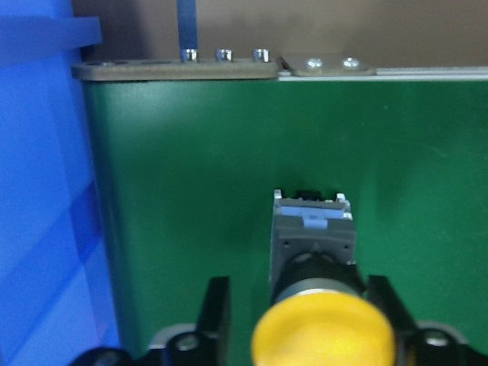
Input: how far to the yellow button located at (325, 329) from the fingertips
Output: About 3.9 cm straight-line.
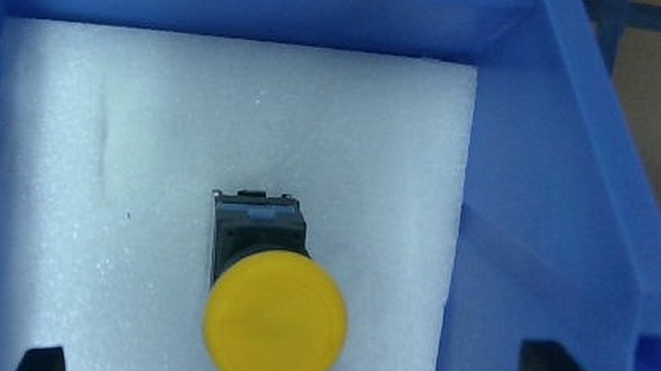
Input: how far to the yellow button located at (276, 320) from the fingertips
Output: About 3.2 cm straight-line.
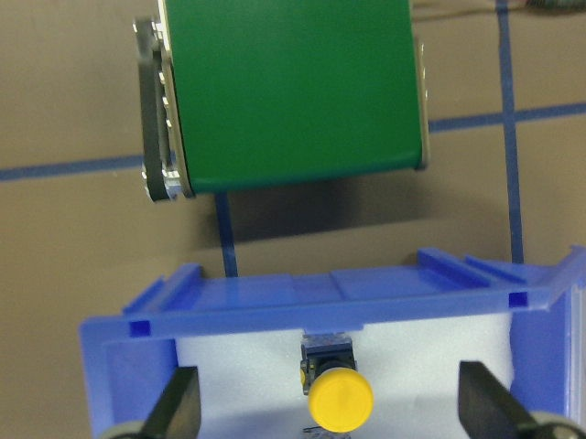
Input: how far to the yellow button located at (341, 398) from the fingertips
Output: About 10.7 cm straight-line.
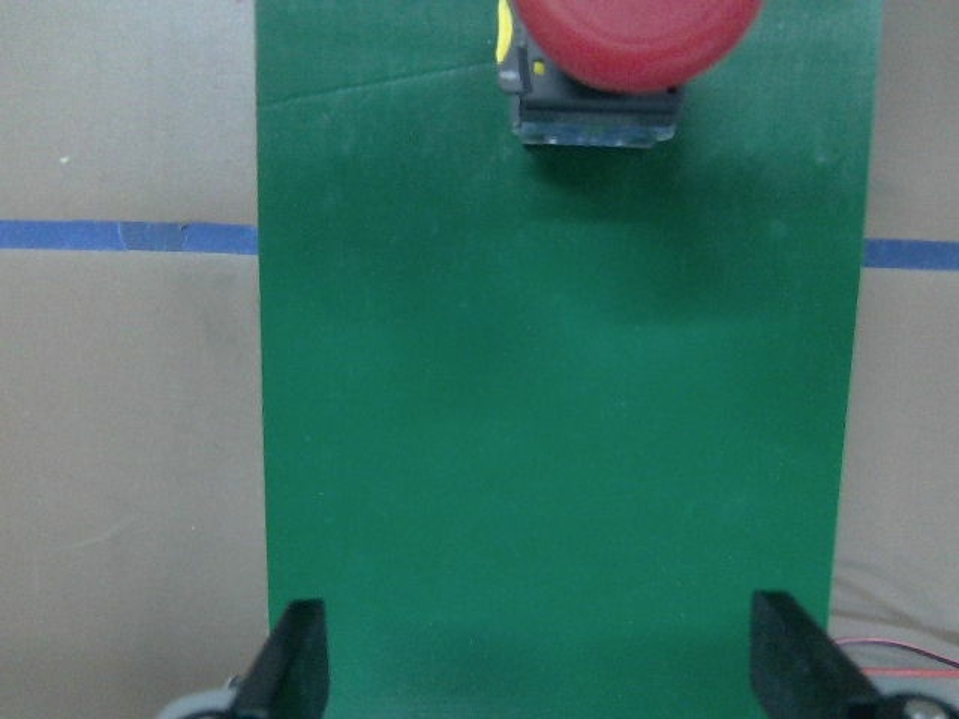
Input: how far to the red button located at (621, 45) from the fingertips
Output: About 11.9 cm straight-line.
